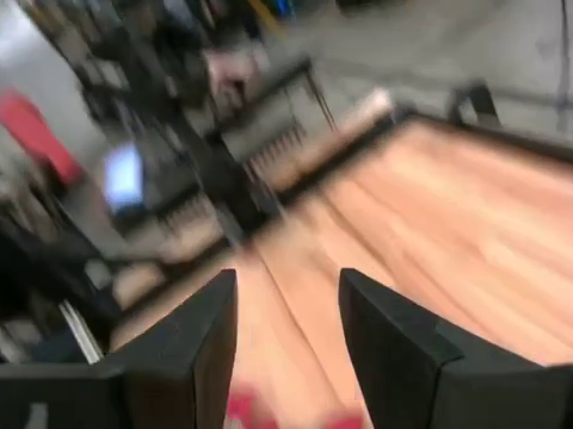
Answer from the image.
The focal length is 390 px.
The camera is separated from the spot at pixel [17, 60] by 322.8 cm.
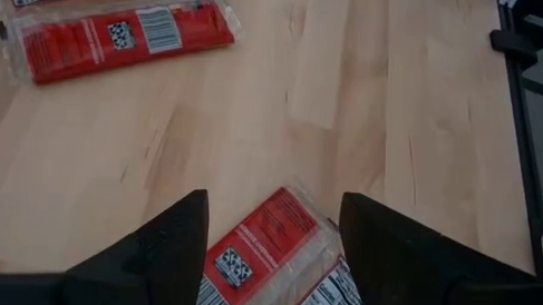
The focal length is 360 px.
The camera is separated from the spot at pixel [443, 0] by 43.6 cm.
